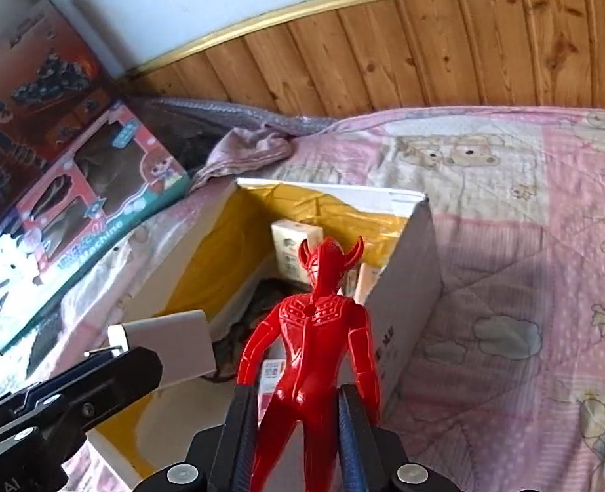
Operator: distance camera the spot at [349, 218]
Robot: Approximately 39.2 cm
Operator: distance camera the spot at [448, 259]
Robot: Approximately 41.3 cm
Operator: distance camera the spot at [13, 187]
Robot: Approximately 70.9 cm
